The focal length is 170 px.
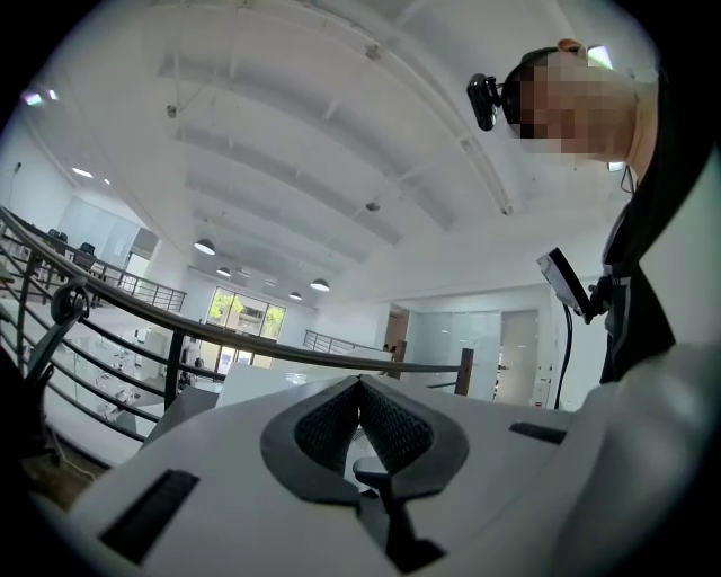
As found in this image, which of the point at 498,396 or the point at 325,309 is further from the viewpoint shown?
the point at 325,309

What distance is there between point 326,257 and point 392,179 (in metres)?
3.248

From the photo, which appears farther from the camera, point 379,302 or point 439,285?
point 379,302

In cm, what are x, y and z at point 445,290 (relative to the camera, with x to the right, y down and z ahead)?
(151.1, 1.7, 287.0)

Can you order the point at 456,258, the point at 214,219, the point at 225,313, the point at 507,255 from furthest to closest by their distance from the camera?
the point at 225,313, the point at 214,219, the point at 456,258, the point at 507,255

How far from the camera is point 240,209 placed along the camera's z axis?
3482 millimetres

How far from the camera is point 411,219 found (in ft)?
10.939

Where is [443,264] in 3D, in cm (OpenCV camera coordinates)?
(156.4, -47.8, 304.6)

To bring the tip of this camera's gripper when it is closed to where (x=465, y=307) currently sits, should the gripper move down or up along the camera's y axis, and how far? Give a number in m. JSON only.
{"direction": "down", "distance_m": 0.396}

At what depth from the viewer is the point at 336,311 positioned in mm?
5678

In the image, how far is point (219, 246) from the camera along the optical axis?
462.6cm

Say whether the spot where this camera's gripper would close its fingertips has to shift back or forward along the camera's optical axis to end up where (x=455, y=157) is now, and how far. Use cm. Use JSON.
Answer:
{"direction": "forward", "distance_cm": 174.9}

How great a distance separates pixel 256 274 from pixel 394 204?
5225 mm

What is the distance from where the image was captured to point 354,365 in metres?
1.124

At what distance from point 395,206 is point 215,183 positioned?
4.190 metres

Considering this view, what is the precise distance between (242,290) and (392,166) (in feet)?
19.746

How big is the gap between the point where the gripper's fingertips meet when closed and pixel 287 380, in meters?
0.410

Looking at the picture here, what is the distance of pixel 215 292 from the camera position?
4962 millimetres

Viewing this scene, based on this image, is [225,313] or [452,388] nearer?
[452,388]

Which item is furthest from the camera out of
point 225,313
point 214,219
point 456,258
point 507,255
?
point 225,313

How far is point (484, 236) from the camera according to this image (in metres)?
2.573

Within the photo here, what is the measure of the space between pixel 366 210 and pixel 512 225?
278.6 centimetres

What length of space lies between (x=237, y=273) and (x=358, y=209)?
4.843 m

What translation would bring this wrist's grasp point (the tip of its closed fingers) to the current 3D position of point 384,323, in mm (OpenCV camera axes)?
(618, 878, 4357)

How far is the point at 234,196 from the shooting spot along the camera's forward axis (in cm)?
325.1

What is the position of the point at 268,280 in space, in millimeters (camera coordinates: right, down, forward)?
(-3414, -340, 5823)

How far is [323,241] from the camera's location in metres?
4.432
